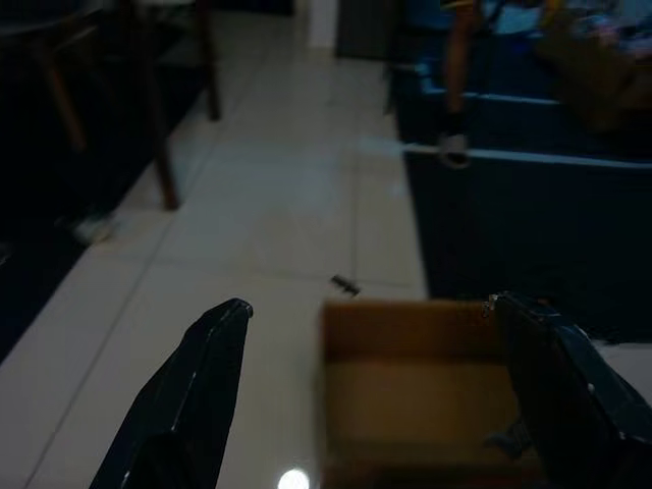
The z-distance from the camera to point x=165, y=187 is 115.2 centimetres.
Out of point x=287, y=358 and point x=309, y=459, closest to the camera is point x=309, y=459.
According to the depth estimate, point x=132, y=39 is 90.7 centimetres from the camera.
